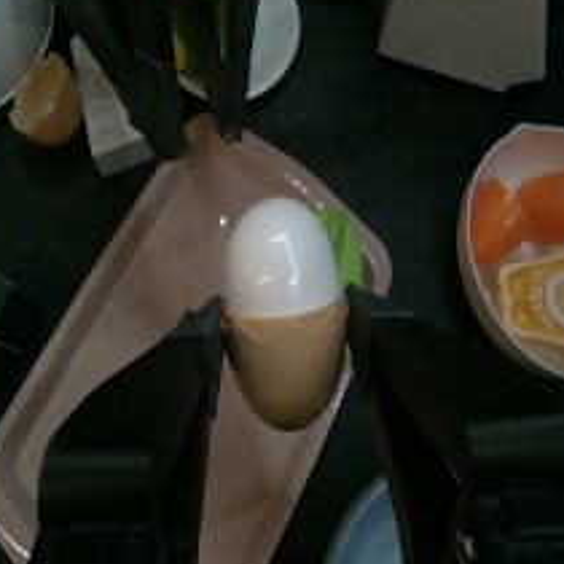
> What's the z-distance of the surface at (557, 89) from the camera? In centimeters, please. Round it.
29
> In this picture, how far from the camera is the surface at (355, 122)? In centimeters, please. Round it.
28
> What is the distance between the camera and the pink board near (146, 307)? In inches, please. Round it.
9
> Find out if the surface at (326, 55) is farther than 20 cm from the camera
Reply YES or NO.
YES
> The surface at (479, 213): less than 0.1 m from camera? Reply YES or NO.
NO
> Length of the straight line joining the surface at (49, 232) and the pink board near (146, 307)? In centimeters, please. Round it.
7
